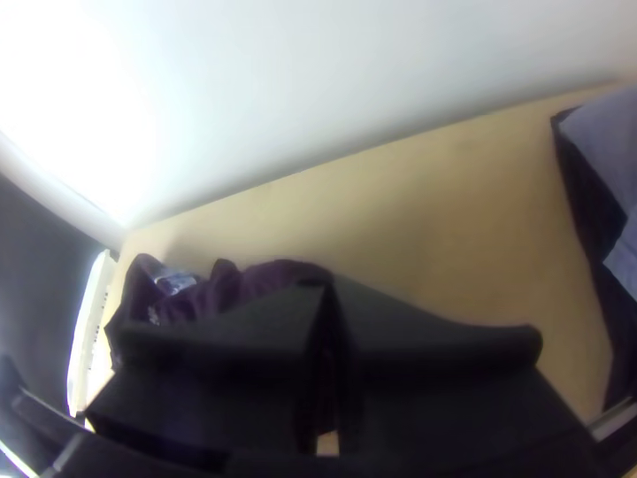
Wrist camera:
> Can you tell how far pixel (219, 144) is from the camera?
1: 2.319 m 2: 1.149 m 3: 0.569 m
3
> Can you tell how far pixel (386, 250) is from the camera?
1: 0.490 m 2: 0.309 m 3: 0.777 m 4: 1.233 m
2
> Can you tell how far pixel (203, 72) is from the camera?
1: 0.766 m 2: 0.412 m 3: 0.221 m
2
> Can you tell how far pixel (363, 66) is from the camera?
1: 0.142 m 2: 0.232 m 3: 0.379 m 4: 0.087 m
3
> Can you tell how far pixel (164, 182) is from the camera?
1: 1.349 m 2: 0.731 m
2
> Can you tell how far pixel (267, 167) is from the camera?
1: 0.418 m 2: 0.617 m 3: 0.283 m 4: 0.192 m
2
